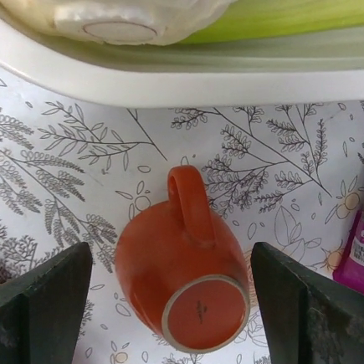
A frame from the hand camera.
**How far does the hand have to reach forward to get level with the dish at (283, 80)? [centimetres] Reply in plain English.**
Along where the gripper points, the separation between its tips and the dish at (283, 80) is 0.5 cm.

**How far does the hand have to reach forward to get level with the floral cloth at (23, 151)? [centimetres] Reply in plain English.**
Along where the gripper points, the separation between its tips and the floral cloth at (23, 151) is 4.1 cm.

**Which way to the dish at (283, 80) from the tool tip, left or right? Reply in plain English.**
To center on the dish at (283, 80), the arm must translate right.

